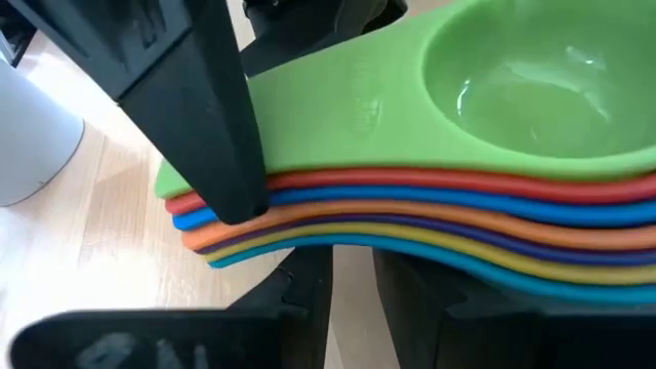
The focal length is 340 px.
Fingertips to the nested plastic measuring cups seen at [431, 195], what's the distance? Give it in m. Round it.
About 0.05m.
